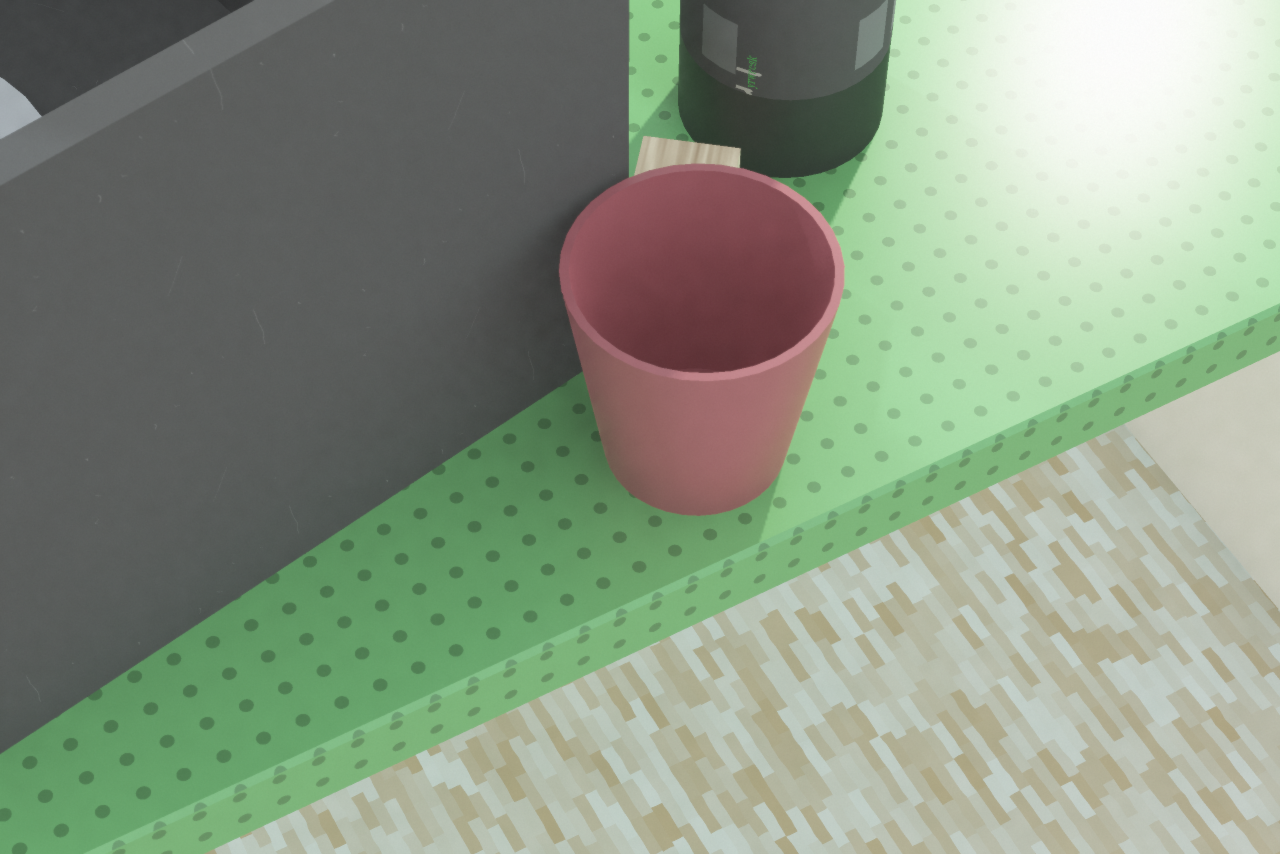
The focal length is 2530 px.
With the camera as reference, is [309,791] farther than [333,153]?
Yes

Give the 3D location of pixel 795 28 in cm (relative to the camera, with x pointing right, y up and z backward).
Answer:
(5.3, 13.5, -85.5)

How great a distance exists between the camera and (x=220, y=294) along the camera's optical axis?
69.9cm

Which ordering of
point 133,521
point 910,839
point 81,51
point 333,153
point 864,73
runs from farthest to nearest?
point 910,839 → point 81,51 → point 864,73 → point 133,521 → point 333,153

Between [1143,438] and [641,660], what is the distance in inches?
15.55

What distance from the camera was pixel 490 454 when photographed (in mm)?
839

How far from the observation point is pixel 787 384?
767 mm

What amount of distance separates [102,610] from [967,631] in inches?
39.62

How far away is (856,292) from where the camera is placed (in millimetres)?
882

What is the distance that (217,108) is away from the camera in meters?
0.649

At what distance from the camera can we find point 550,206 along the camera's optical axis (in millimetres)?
783

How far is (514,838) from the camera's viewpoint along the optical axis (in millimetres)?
1592

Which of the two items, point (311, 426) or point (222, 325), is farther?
point (311, 426)

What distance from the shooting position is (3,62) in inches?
37.13

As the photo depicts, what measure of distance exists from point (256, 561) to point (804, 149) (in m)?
0.252

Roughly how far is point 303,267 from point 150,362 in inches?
2.05

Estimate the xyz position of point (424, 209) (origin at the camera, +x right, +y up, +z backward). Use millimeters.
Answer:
(-63, 63, -739)
